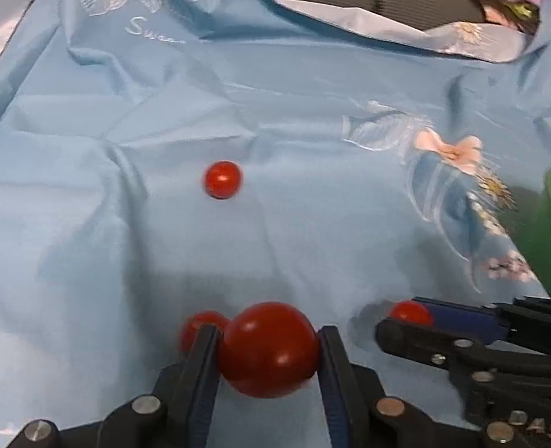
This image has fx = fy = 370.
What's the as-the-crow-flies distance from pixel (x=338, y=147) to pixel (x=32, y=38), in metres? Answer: 0.401 metres
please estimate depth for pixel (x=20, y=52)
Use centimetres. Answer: 33.0 centimetres
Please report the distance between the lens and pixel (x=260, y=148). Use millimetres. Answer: 286 millimetres
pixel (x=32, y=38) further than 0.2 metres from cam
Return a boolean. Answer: true
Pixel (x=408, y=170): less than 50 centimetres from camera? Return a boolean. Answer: true
